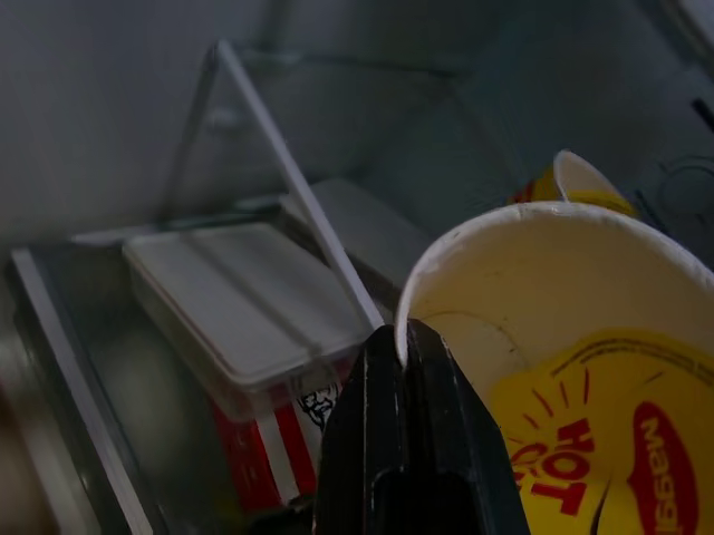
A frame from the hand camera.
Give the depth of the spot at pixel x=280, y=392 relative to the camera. I'd say 0.310 m.
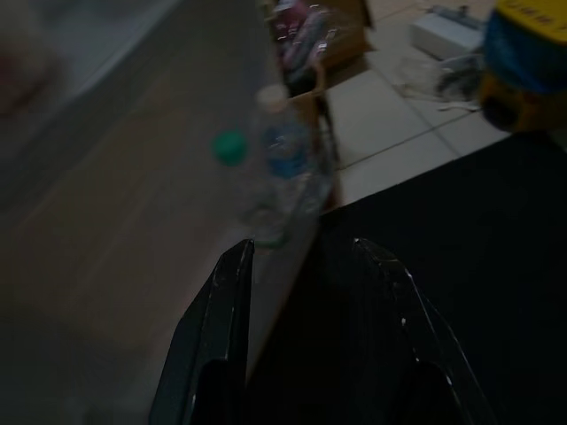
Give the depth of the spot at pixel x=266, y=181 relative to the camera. I'd say 0.421 m.
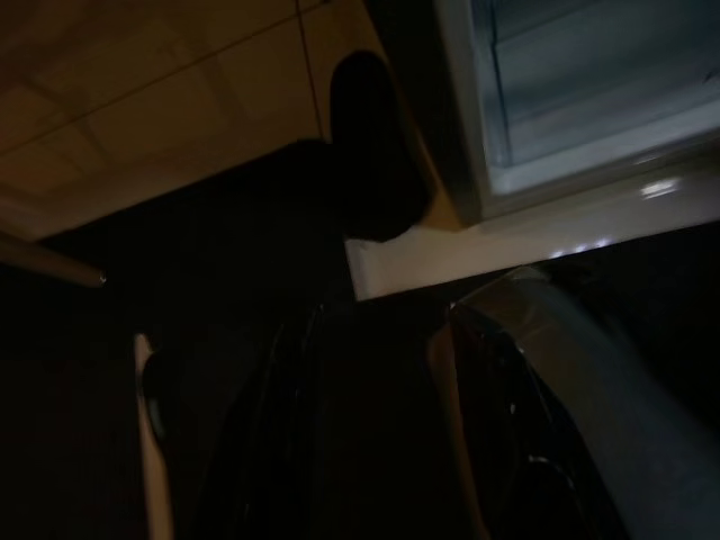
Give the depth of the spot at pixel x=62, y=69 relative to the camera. I'd say 0.783 m.
